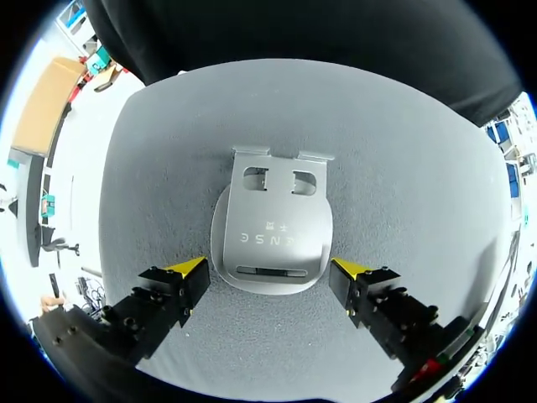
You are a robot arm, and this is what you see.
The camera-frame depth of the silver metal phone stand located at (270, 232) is 0.100 m.
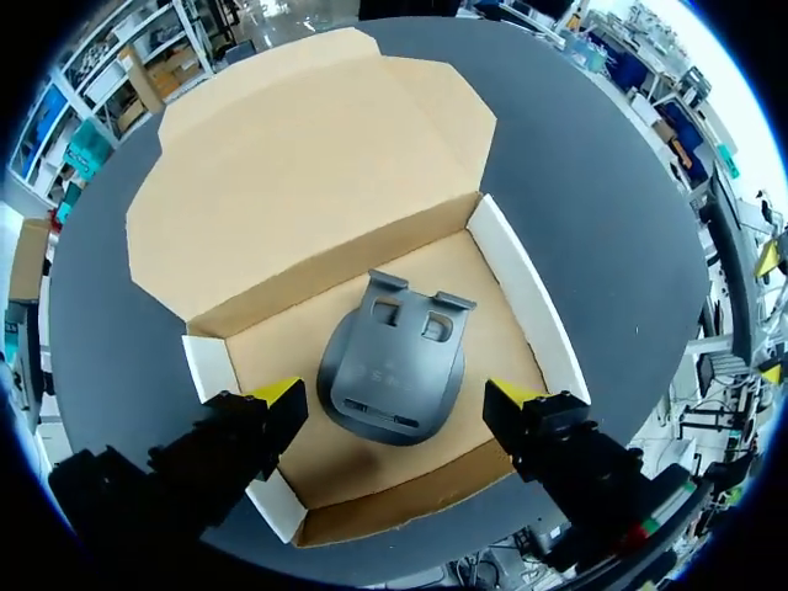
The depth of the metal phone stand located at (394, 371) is 0.128 m.
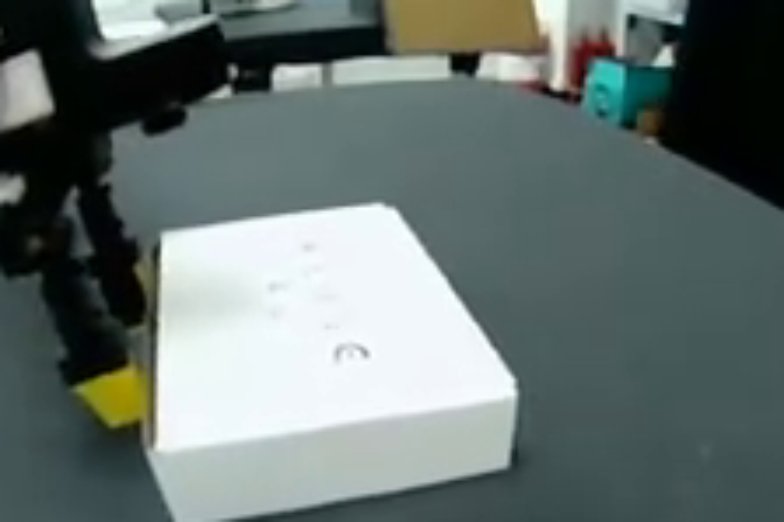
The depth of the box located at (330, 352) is 0.301 m.
